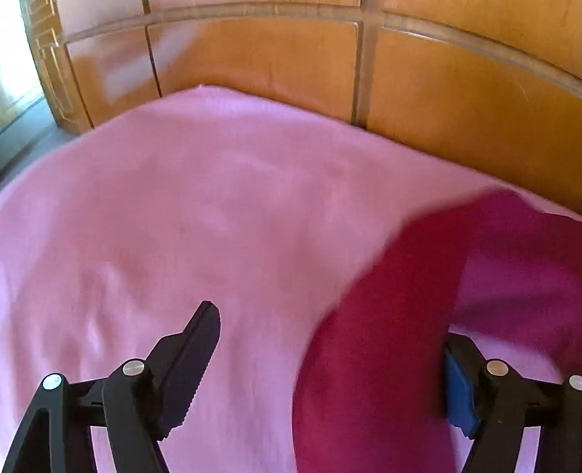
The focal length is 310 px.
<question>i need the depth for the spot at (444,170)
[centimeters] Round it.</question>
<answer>28 centimeters</answer>
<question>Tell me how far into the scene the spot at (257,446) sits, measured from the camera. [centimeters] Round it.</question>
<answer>14 centimeters</answer>
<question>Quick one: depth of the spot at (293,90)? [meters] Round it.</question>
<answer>0.36 meters</answer>
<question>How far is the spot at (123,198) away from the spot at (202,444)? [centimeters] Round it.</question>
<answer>23 centimeters</answer>
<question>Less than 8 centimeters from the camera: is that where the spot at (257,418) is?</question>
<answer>no</answer>
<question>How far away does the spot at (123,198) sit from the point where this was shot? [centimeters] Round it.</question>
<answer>27 centimeters</answer>
